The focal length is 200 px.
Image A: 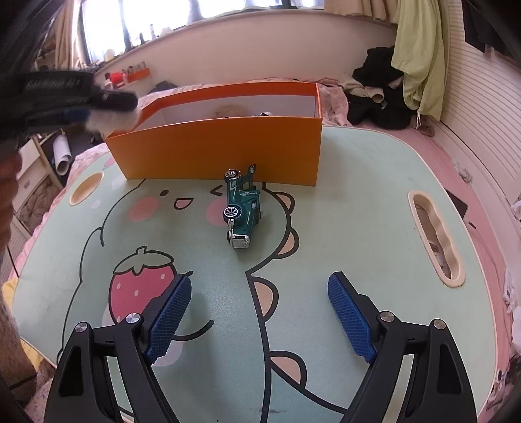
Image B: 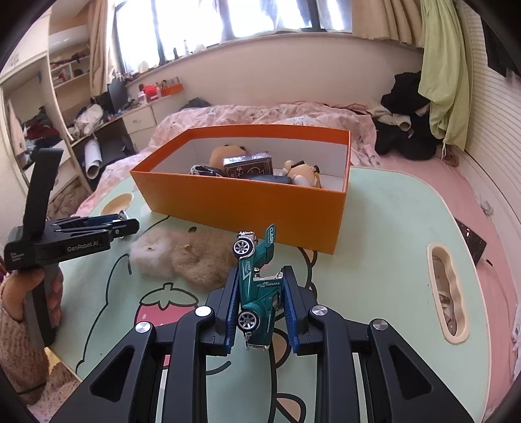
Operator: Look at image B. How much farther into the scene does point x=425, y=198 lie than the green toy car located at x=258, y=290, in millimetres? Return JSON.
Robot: {"estimate_mm": 104}
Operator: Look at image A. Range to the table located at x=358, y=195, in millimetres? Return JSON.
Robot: {"estimate_mm": 171}
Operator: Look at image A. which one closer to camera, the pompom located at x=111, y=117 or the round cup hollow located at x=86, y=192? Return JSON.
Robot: {"estimate": "pompom"}
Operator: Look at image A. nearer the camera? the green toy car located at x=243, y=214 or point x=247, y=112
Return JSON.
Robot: {"estimate": "green toy car located at x=243, y=214"}
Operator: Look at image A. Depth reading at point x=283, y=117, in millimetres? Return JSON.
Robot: {"estimate_mm": 136}
